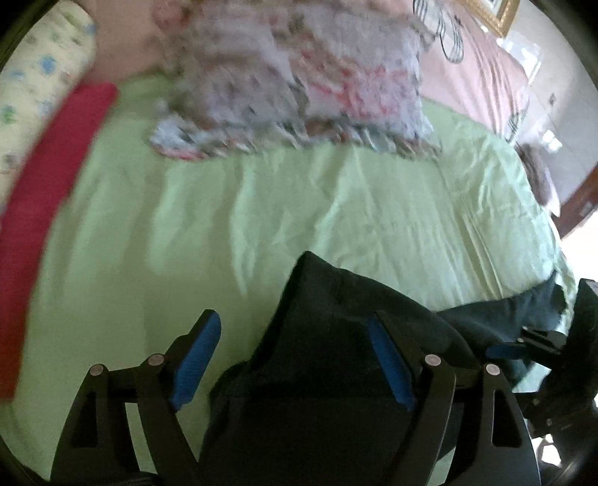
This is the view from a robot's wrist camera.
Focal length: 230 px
<question>Which of the spot at pixel (119, 175) and the spot at pixel (366, 161) is at the front, depth-wise?</question>
<answer>The spot at pixel (119, 175)</answer>
<question>How much further away from here is the spot at pixel (220, 235) than the spot at pixel (379, 342)?</question>
<answer>10.1 cm</answer>
<question>What distance separates the spot at pixel (190, 276) from the camera?</question>
<answer>17.5 cm</answer>
<question>Compute the depth of the spot at pixel (172, 92) in camera coordinates.</question>
<answer>22.8 cm</answer>
